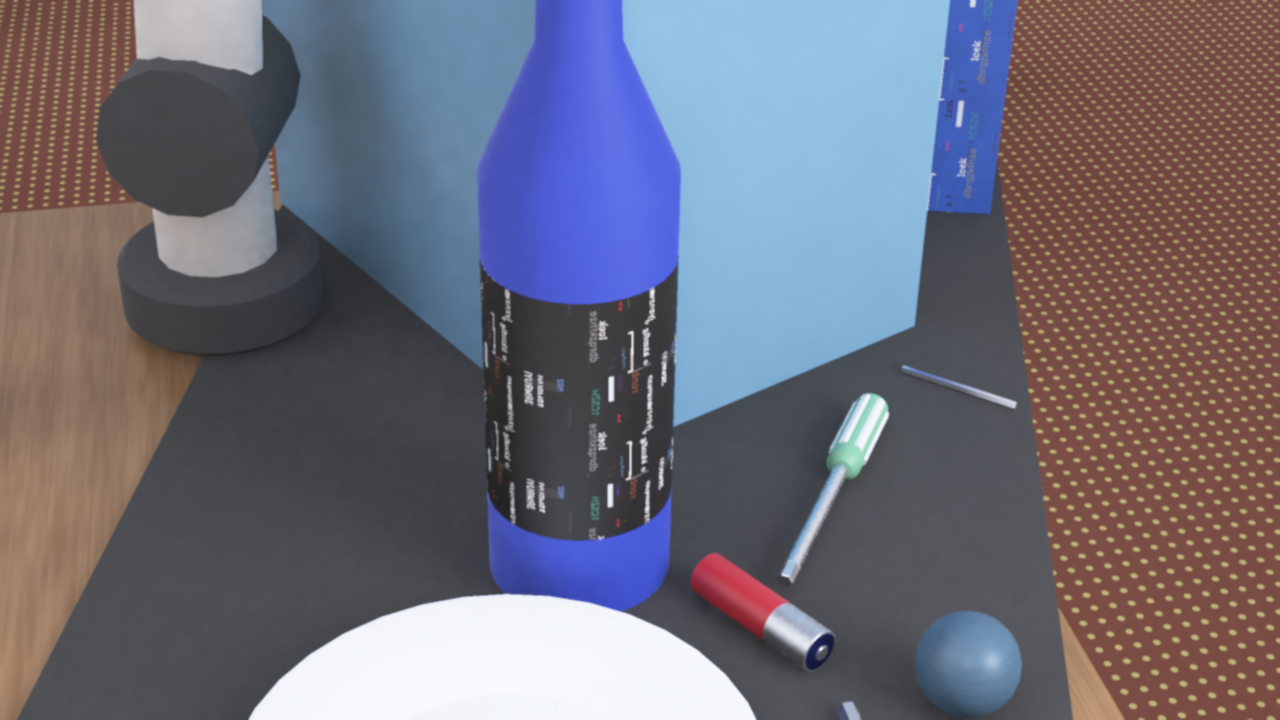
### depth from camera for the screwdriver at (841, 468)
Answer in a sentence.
The camera is 866 mm from the screwdriver at (841, 468).

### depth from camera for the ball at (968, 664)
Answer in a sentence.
The camera is 727 mm from the ball at (968, 664).

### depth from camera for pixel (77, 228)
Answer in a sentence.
The camera is 1064 mm from pixel (77, 228).

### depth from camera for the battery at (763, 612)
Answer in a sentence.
The camera is 776 mm from the battery at (763, 612).

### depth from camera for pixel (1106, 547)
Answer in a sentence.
The camera is 2134 mm from pixel (1106, 547).

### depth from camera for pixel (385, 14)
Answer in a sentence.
The camera is 914 mm from pixel (385, 14).

